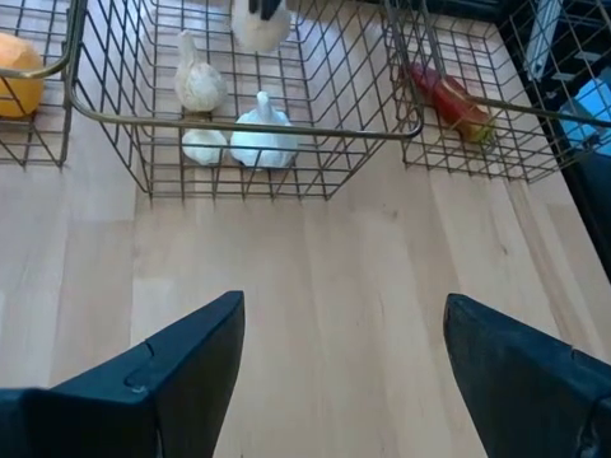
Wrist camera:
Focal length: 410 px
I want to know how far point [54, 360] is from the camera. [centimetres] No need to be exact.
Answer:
27
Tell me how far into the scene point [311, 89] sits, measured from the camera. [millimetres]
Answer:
429
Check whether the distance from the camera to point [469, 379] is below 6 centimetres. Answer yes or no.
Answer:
No.
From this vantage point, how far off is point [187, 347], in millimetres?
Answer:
71
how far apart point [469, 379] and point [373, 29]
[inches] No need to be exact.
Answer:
19
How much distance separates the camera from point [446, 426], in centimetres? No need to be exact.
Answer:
31
